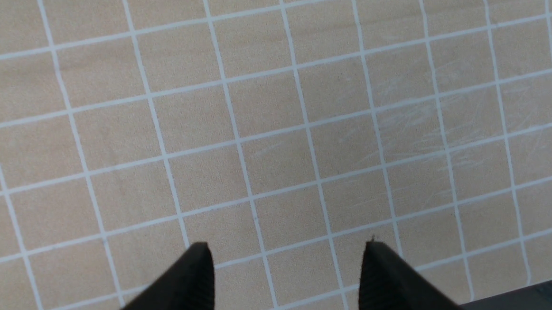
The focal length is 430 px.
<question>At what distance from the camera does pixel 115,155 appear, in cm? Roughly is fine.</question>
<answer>approximately 27 centimeters</answer>
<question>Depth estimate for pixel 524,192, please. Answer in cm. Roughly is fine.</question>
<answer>approximately 32 centimeters</answer>
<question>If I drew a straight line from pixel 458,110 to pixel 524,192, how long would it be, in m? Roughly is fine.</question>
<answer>approximately 0.08 meters</answer>
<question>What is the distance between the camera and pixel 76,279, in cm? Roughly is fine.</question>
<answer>approximately 27 centimeters</answer>
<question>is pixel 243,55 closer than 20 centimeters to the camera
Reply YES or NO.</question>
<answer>NO</answer>
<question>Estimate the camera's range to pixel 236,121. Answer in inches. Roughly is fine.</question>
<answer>approximately 11 inches</answer>
